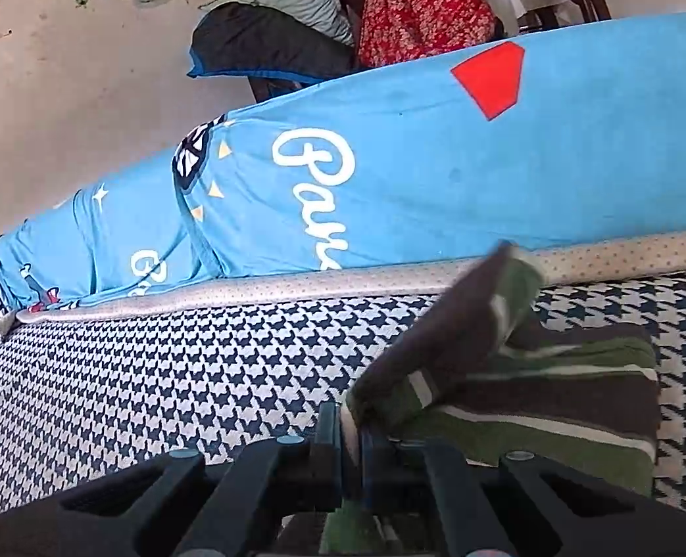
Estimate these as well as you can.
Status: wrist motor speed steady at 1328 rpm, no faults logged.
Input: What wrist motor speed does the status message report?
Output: The reported wrist motor speed is 1328 rpm.
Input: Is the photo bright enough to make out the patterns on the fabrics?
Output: Yes, the scene is lit well enough to see the fabric patterns clearly.
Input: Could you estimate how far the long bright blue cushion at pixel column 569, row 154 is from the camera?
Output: 32.6 centimeters
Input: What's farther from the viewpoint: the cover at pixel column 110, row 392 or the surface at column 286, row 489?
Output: the cover at pixel column 110, row 392
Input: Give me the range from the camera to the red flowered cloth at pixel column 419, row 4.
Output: 112.2 centimeters
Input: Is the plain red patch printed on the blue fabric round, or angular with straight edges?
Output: Angular with straight edges
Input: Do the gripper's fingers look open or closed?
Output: Closed
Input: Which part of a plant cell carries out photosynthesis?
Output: The chloroplast
